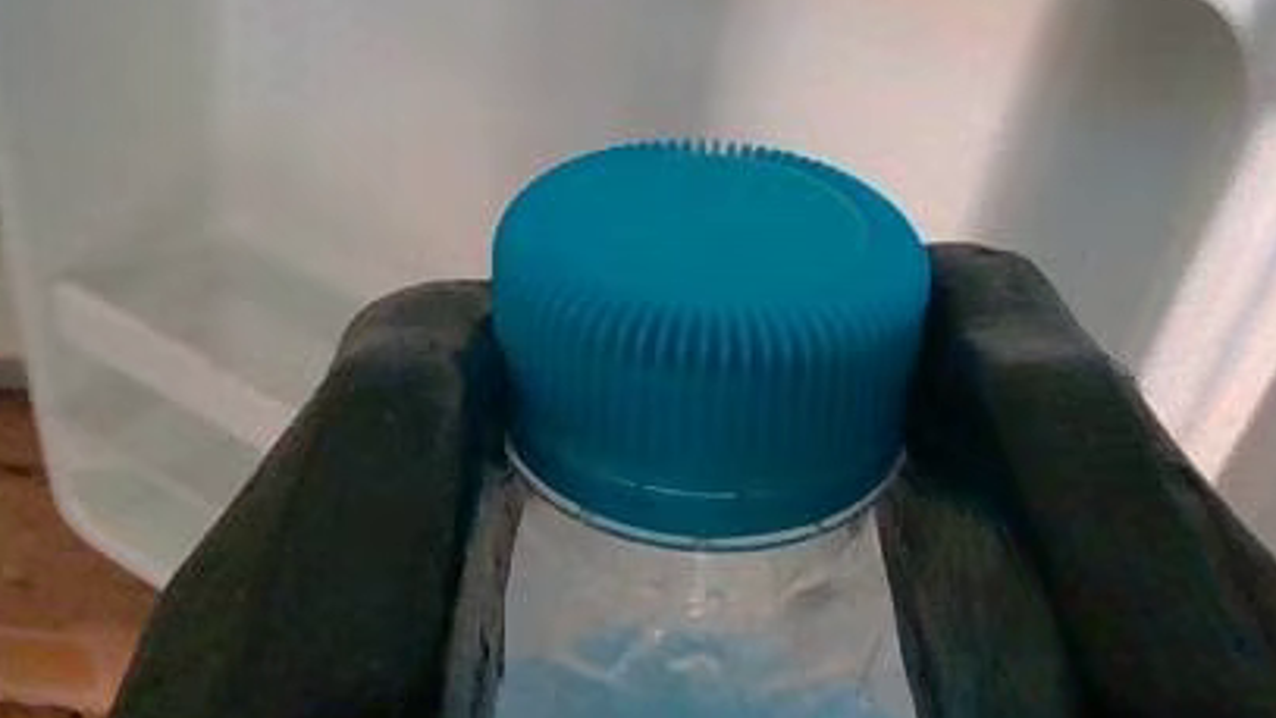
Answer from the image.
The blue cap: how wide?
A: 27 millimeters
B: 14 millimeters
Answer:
A
